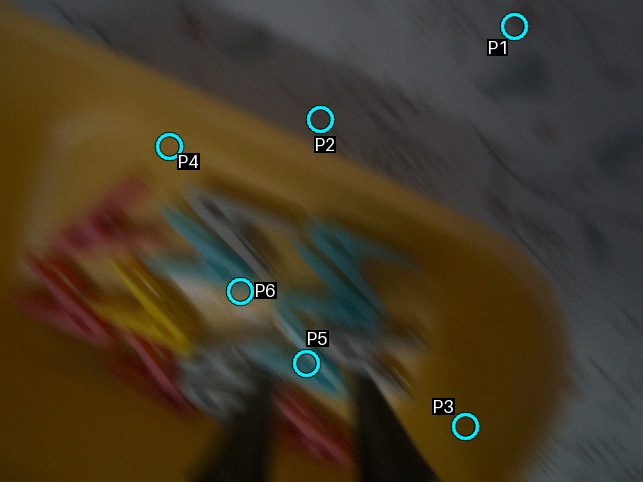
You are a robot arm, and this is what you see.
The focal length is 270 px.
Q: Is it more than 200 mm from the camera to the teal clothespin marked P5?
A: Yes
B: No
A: B
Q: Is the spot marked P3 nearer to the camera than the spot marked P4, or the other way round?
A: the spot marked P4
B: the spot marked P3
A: B
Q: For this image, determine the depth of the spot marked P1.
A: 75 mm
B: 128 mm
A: B
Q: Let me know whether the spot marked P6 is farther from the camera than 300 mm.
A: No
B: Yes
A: A
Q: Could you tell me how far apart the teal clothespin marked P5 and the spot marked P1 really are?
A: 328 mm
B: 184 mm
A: B
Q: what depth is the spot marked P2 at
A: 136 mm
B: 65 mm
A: A
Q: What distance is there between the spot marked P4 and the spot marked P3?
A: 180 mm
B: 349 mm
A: A
